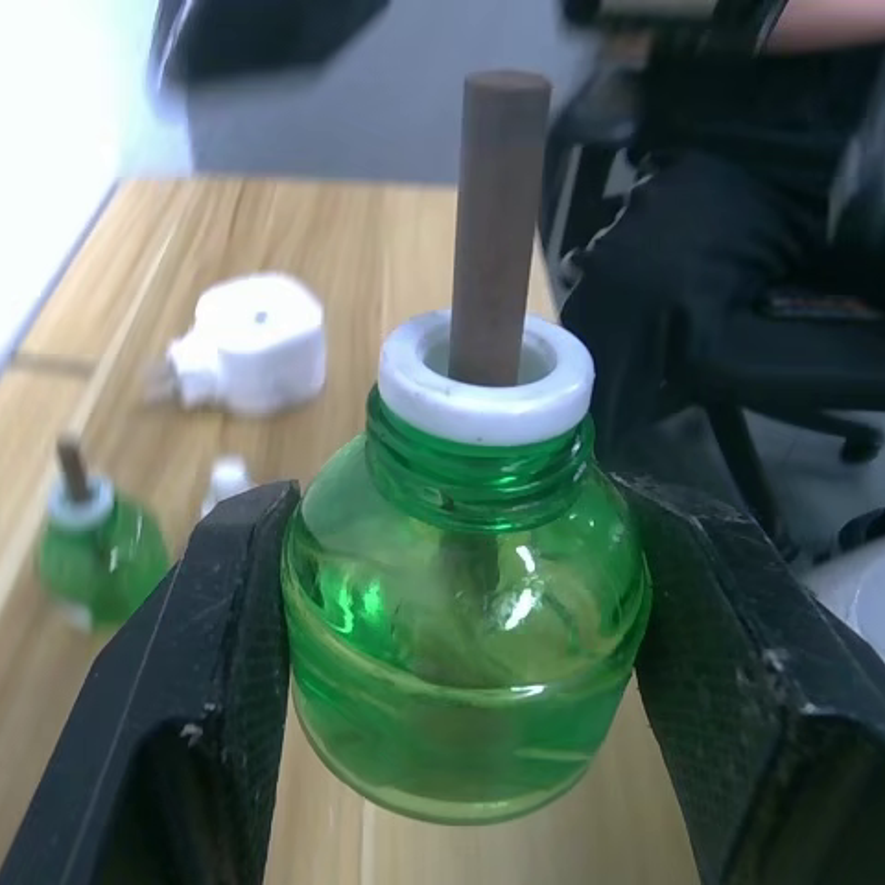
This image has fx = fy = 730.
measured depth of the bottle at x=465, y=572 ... 0.073 m.
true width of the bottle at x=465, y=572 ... 0.040 m.
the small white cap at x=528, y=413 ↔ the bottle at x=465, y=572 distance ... 0.017 m.
